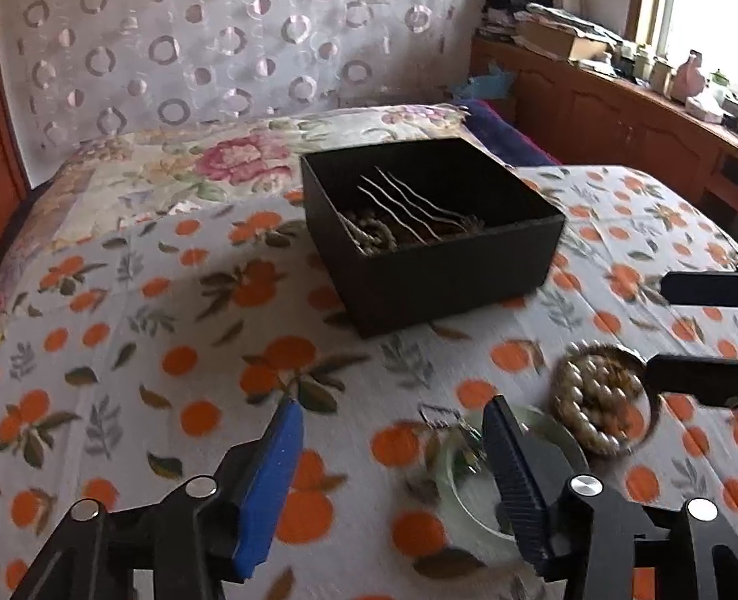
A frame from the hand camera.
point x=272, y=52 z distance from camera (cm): 172
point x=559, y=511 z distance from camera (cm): 7
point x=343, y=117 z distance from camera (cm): 127
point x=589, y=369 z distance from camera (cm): 19
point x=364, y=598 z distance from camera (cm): 13
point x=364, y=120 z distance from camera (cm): 124
